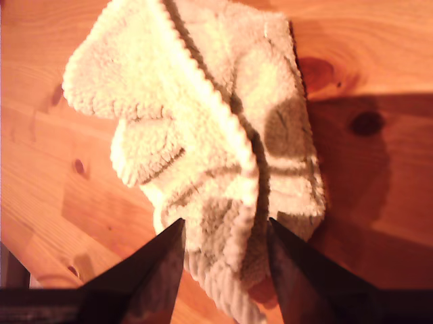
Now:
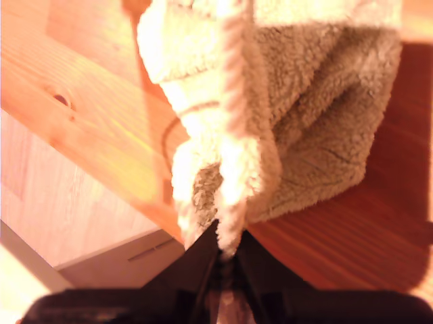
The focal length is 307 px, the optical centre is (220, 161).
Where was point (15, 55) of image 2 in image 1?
[42, 231]
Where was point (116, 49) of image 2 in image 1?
[108, 228]
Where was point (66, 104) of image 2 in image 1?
[76, 274]
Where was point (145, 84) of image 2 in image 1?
hidden
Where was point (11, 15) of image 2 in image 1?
[39, 200]
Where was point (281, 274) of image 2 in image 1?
on the gripper
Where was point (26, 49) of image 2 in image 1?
[49, 227]
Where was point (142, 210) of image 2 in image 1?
out of view
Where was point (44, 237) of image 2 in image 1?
out of view
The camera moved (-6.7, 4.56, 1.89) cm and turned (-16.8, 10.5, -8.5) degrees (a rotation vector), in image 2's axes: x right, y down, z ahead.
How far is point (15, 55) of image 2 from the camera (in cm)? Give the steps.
Match in image 1: (42, 231)
Lens distortion: small
With the camera's turn undone = (42, 231) rotated by (16.8, -10.5, 8.5) degrees = (-43, 108)
Disparity in x = -43 - 15 = -58 px
Pixels from centre = -43 - 220 = -263 px
Depth = (focal length * move right - pixels from centre * move ahead) / disparity = (307 * (-6.7) - (-263) * 1.89) / (-58) = (-2056.9 - (-497.07)) / (-58) = -1559.83 / (-58) = 26.9 cm
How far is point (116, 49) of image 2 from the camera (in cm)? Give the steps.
Match in image 1: (108, 228)
Lens distortion: small
With the camera's turn undone = (108, 228) rotated by (16.8, -10.5, 8.5) degrees = (38, 116)
Disparity in x = 38 - 116 = -78 px
Pixels from centre = 38 - 220 = -182 px
Depth = (focal length * move right - pixels from centre * move ahead) / disparity = (307 * (-6.7) - (-182) * 1.89) / (-78) = (-2056.9 - (-343.98)) / (-78) = -1712.92 / (-78) = 22.0 cm
